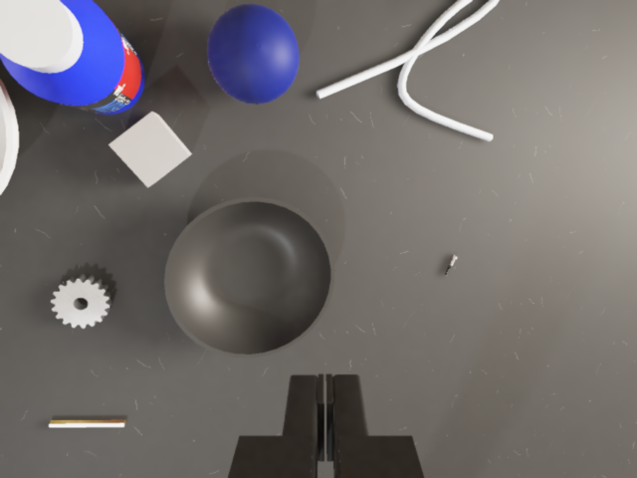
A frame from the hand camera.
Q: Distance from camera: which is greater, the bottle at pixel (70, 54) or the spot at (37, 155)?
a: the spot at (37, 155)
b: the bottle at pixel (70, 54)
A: a
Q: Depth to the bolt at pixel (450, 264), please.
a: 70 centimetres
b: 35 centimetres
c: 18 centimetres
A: b
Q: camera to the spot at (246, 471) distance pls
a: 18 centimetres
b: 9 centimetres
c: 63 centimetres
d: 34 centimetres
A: b
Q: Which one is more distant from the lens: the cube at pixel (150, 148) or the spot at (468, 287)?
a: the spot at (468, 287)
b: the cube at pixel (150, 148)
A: a
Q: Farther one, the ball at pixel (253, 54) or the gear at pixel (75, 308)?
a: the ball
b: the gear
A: b
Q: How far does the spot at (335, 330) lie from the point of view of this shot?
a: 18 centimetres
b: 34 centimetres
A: b
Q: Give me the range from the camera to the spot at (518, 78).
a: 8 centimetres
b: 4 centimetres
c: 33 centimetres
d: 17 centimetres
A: c
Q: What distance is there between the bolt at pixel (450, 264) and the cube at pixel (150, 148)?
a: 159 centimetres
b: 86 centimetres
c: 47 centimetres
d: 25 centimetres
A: d
